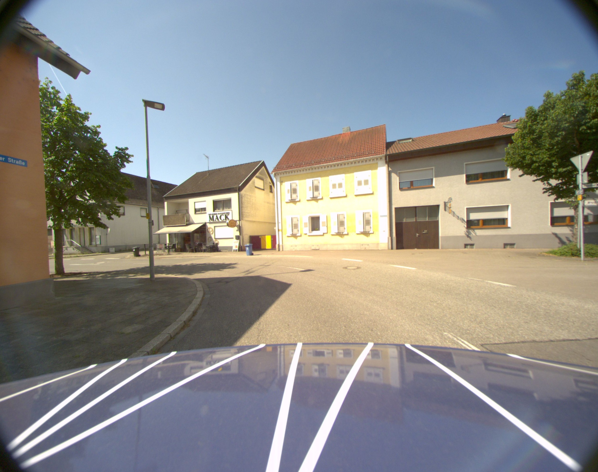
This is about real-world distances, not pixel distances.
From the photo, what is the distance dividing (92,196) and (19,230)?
698 centimetres

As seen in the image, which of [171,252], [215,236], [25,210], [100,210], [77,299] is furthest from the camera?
[171,252]

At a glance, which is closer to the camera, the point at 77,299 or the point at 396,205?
the point at 77,299

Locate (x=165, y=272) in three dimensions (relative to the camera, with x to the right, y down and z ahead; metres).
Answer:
(-7.15, 1.82, 11.18)

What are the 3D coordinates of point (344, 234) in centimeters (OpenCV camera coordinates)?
(364, -31, 1721)

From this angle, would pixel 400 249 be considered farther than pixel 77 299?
Yes

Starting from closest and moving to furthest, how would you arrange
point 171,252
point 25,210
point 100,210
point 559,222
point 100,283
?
point 25,210
point 100,283
point 100,210
point 559,222
point 171,252

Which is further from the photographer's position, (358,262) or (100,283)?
(358,262)

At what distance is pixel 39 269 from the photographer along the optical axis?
5.01 m

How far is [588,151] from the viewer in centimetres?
921

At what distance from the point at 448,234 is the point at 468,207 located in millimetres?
2099

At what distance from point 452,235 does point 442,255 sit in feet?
11.2

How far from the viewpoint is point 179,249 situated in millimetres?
23517

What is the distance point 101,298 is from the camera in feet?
18.7

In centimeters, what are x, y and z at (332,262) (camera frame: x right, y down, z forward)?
(178, 132, 1143)

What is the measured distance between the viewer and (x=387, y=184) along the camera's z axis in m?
15.8

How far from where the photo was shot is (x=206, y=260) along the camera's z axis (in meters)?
16.3

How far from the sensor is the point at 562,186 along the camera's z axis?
1042 centimetres

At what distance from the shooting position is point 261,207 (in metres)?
24.3

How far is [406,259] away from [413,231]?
17.3 feet

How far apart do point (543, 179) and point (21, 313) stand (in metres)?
19.4

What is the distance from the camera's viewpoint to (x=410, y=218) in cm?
1566

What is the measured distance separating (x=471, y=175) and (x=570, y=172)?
16.9 ft
